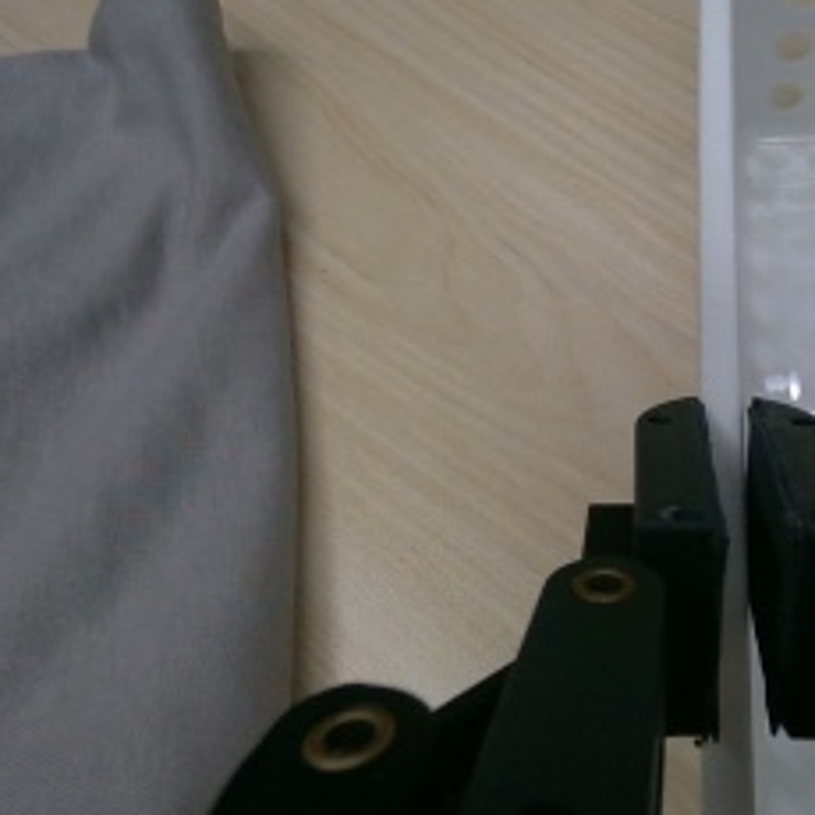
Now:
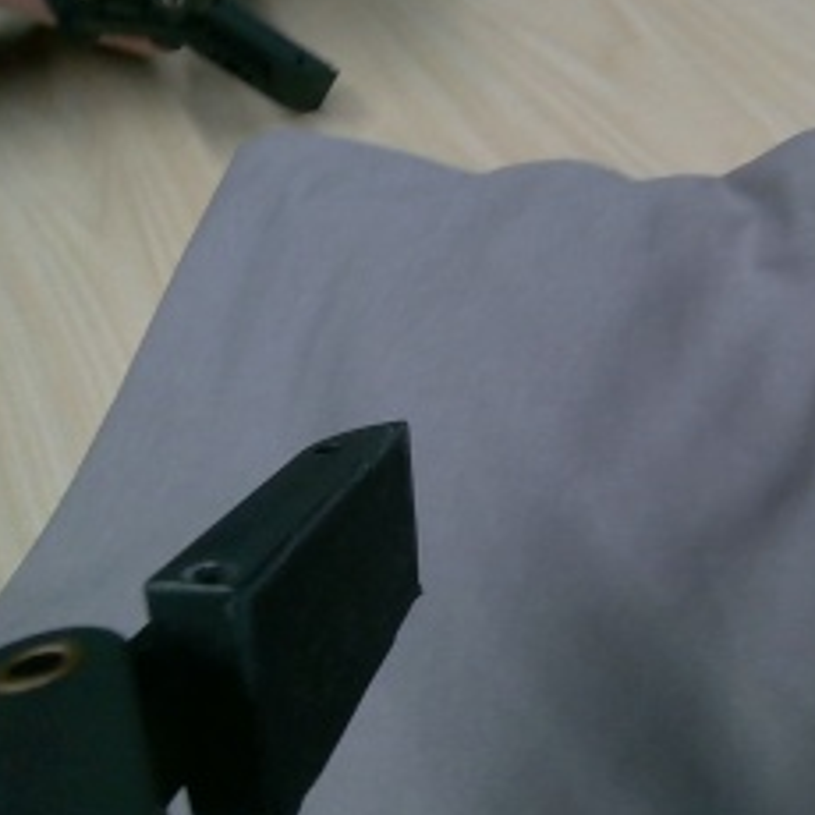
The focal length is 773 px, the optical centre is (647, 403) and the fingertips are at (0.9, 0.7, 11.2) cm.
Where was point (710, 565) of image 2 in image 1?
[16, 386]
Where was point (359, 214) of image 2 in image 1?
out of view
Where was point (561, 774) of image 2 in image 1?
out of view
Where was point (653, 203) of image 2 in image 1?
out of view
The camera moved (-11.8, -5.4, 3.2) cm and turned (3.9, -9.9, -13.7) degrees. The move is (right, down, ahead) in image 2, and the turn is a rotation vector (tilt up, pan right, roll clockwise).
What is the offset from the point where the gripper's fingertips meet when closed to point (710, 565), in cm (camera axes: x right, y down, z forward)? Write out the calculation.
In image 1: (16, 386)
Lens distortion: small
Corrected for the turn = (16, 386) rotated by (-3.9, 9.9, 13.7) degrees = (227, 320)
Shift in x = 227 - 710 = -483 px
Pixels from centre = 227 - 647 = -420 px
Depth = (focal length · move right - pixels from centre · move ahead) / shift = (773 · (-11.8) - (-420) · 3.2) / (-483) = (-9121.4 - (-1344)) / (-483) = -7777.4 / (-483) = 16.1 cm
Right of the camera = (x - centre x) · depth / focal length = (710 - 647) · 16.1 / 773 = 1.3 cm
Down from the camera = (y - centre y) · depth / focal length = (565 - 403) · 16.1 / 773 = 3.4 cm
Offset = (right, down, depth) - fingertips = (1.3, 3.4, 16.1) - (0.9, 0.7, 11.2) = (0.4, 2.7, 4.9) cm
Would closing now pinch that exact spot? no
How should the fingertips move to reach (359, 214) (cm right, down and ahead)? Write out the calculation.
In image 1: out of view, so can't triangulate
Estimated depth ≈ 21.1 cm
Right of the camera = (x - centre x) · depth / focal length = (359 - 647) · 21.1 / 773 = -7.9 cm
Down from the camera = (y - centre y) · depth / focal length = (214 - 403) · 21.1 / 773 = -5.2 cm
Offset = (right, down, depth) - fingertips = (-7.9, -5.2, 21.1) - (0.9, 0.7, 11.2) = (-8.8, -5.9, 9.9) cm
Would closing now pinch that exact spot? no
